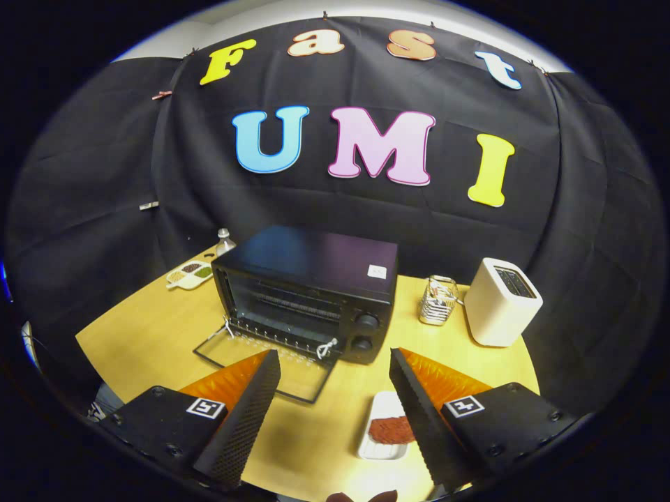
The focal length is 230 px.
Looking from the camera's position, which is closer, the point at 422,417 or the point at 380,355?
the point at 422,417

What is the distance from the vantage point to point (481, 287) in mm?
467

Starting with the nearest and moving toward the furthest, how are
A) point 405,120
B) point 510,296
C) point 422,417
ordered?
point 422,417
point 510,296
point 405,120

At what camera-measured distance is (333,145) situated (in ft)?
2.310

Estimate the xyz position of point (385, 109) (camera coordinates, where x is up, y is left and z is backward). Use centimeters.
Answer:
(54.2, -16.6, -60.4)

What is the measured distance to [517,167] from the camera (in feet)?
1.856

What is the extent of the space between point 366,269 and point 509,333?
370mm

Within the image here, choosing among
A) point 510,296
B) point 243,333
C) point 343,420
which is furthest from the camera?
point 243,333

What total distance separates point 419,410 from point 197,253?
1.186 meters

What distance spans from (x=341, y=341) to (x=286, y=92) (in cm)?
91.6

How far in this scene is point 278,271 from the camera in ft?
1.188

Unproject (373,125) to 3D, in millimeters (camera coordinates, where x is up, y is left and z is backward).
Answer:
(479, -124, -641)

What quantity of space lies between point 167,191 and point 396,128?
110.0 centimetres

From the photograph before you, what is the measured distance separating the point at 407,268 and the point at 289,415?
0.711 metres

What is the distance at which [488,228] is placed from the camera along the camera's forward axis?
0.696m

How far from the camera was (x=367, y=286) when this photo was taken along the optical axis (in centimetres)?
33.8

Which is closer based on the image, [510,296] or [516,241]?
[510,296]

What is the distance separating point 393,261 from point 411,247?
424mm

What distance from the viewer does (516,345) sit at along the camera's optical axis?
15.01 inches

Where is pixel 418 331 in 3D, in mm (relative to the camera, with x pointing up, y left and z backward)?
(-210, -192, -469)

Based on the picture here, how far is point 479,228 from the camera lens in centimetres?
70.5

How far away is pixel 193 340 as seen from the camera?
0.400 meters

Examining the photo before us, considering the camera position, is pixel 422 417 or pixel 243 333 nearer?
pixel 422 417
